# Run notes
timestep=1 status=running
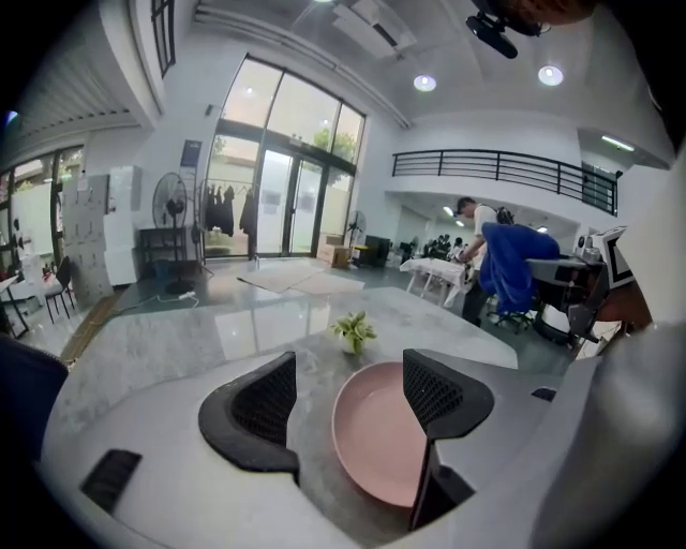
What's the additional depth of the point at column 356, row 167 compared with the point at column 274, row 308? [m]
It's 3.56 m deeper.
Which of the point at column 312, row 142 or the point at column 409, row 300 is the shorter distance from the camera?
The closer one is the point at column 409, row 300.
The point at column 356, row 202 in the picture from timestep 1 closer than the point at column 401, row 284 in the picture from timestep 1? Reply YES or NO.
NO
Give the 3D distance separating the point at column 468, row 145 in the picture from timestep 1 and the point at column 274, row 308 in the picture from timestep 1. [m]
Around 5.25 m.
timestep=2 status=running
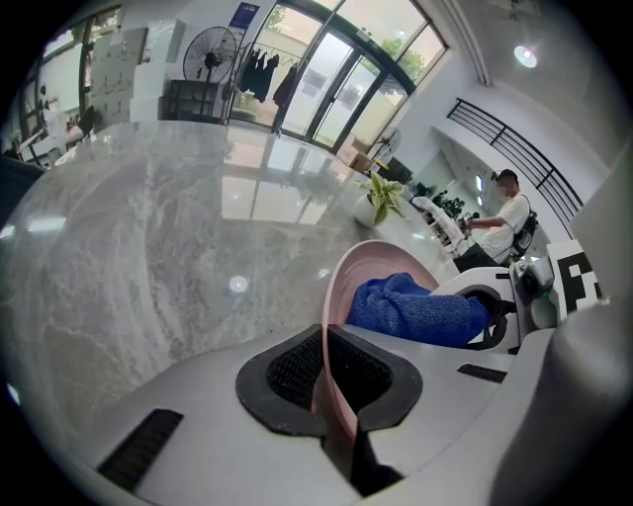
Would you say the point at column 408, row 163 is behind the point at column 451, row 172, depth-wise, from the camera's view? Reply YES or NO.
NO
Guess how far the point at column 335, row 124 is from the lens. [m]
Depth: 2.77 m.
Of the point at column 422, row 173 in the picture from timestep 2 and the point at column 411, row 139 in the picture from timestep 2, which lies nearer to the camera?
The point at column 411, row 139 in the picture from timestep 2 is closer.
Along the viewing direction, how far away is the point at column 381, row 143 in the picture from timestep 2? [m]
Maybe 3.06 m.
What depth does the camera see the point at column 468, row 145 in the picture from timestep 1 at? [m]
Depth: 2.89 m.
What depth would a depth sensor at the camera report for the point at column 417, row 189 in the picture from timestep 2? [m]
Approximately 4.84 m.
